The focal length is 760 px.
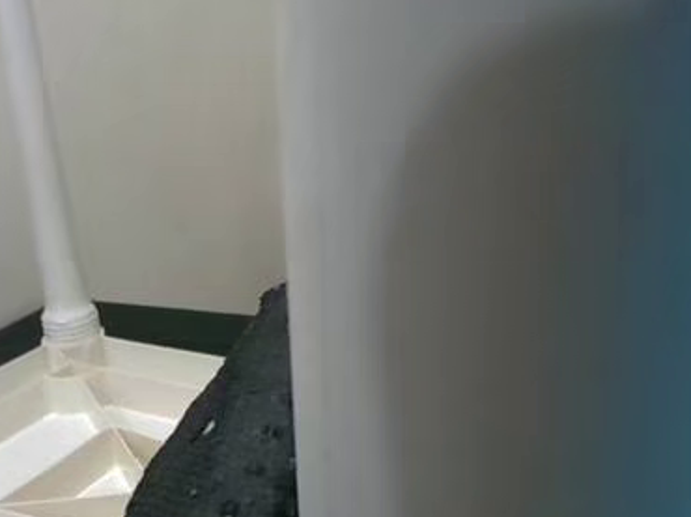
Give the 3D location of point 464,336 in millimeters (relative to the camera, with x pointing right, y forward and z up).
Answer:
(9, 58, -6)

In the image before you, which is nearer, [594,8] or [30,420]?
[594,8]

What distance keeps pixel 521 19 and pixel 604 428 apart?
32 millimetres

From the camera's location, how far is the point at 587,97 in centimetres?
5.1

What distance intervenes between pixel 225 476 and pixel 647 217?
40 mm

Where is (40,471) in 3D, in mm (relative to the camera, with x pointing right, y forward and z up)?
(-213, 557, -149)

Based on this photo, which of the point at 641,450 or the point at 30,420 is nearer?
the point at 641,450

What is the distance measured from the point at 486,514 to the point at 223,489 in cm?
2.2

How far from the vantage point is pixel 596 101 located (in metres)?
0.051

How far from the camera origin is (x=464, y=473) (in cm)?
6.2

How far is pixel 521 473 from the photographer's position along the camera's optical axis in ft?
0.201

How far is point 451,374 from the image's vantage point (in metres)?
0.060

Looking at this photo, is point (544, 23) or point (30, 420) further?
point (30, 420)

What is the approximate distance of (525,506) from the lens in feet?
0.203

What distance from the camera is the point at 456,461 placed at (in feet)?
0.203

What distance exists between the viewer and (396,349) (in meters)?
0.061

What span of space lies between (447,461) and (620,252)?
0.072 feet

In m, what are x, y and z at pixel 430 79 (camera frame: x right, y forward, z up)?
(0.006, 0.053, 0.013)

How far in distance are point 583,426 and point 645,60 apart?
0.029 metres

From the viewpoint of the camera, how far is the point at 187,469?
66 millimetres
